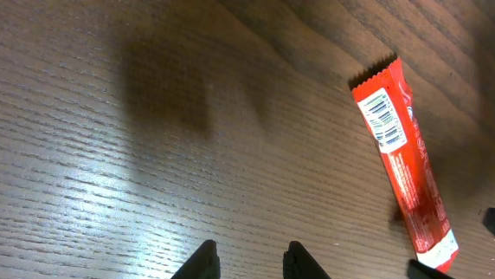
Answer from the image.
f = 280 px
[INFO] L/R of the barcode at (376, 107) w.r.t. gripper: Right.
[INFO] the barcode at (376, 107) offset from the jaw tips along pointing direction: 2.9 in.
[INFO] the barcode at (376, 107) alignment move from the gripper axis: Right by 2.7 in and up by 1.2 in.
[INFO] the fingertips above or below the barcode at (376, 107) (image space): Below.
